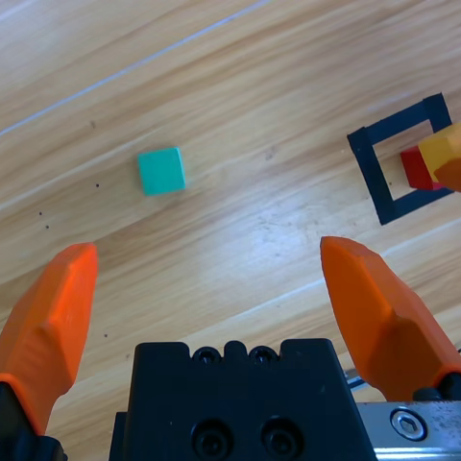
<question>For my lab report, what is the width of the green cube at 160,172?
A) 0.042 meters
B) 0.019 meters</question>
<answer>A)</answer>
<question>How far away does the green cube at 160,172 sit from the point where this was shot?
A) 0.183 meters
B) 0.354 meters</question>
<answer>B)</answer>
